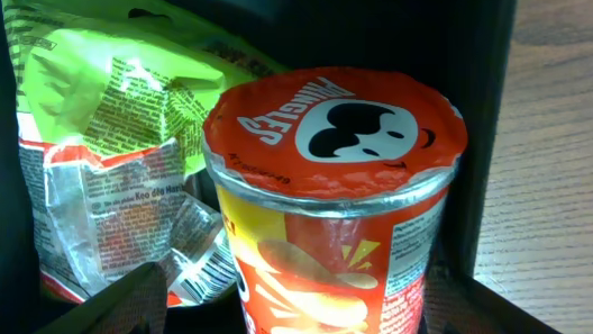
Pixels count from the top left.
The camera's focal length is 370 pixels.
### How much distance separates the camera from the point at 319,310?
It's about 85 millimetres away.

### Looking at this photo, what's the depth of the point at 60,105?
Roughly 131 millimetres from the viewpoint.

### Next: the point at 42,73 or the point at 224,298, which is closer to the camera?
The point at 42,73 is closer.

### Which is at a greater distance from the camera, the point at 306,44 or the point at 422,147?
The more distant is the point at 306,44.

